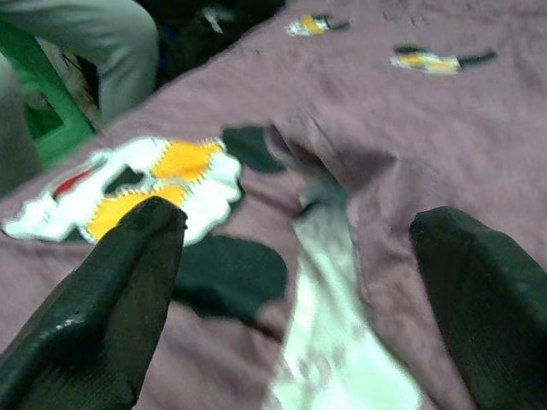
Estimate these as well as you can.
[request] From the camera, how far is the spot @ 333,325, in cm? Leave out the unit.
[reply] 11.5
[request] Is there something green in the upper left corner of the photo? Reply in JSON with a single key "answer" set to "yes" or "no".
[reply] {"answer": "yes"}
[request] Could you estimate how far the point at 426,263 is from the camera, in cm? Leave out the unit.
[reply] 9.7
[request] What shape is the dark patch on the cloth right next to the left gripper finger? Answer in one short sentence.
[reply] It is a rounded oval.
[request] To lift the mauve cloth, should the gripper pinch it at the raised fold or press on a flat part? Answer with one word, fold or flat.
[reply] Fold
